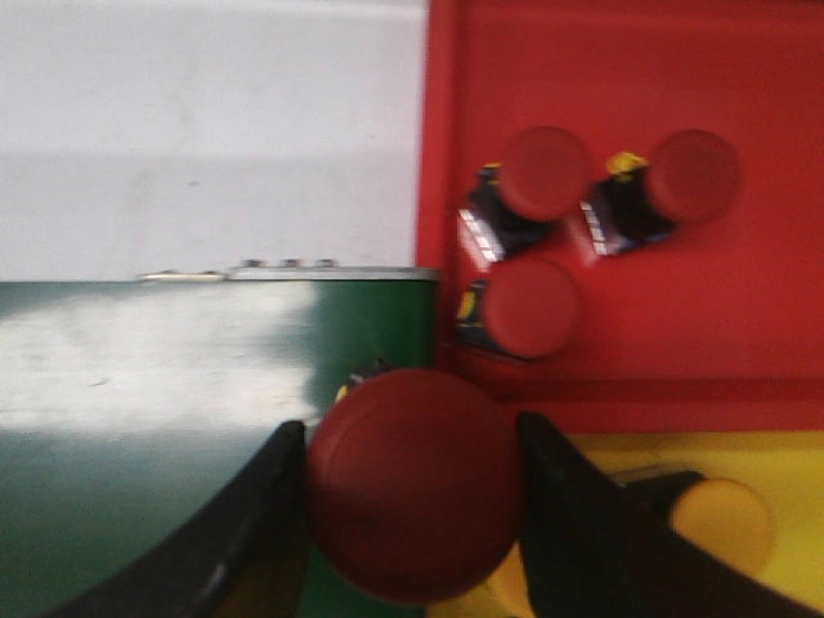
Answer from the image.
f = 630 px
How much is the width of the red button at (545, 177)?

About 3.6 cm.

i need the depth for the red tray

About 31.5 cm.

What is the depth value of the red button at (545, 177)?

About 24.5 cm.

